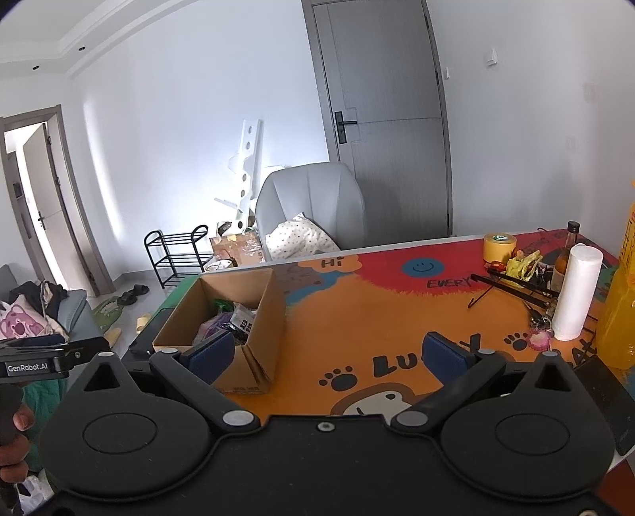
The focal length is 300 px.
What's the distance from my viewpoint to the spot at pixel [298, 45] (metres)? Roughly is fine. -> 1.6 meters
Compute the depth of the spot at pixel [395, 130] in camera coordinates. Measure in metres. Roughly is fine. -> 1.9 meters
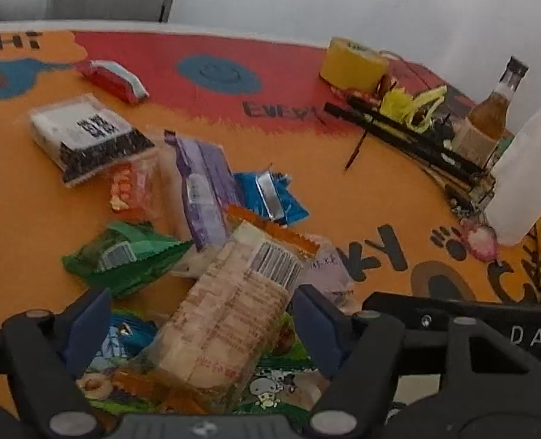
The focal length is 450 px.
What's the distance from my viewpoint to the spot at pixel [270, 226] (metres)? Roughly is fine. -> 0.2 meters
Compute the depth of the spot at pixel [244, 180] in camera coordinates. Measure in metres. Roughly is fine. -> 0.3 meters
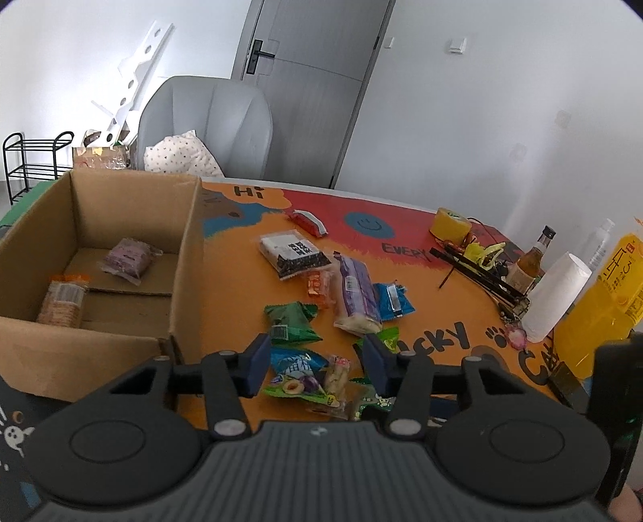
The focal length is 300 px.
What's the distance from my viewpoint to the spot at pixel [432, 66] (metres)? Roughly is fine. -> 1.1 meters
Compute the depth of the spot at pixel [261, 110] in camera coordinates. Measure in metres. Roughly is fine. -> 0.9 meters
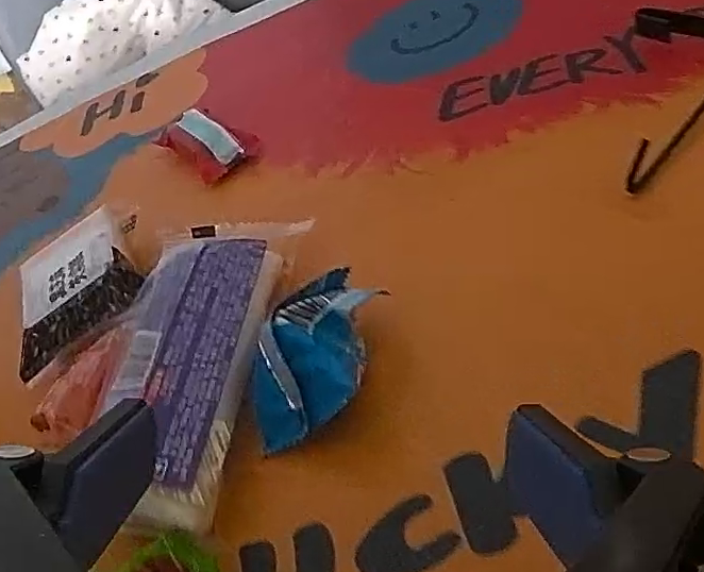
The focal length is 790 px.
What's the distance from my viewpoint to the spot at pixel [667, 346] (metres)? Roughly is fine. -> 0.2 meters
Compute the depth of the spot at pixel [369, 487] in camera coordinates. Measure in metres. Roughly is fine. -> 0.2 meters
